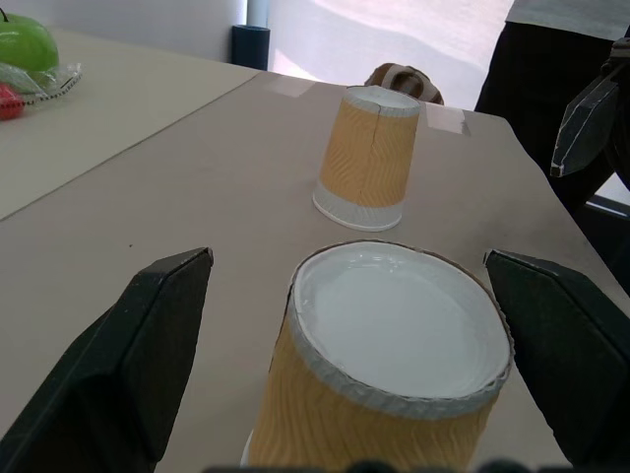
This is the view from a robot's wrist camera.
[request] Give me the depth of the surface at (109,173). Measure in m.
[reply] 0.292 m
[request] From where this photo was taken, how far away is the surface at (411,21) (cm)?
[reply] 123.0 cm
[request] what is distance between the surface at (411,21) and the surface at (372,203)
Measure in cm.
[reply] 120.4 cm
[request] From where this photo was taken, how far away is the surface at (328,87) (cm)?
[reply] 62.1 cm
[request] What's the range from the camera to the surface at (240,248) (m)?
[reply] 0.239 m
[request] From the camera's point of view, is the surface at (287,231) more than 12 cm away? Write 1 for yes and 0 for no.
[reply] 1
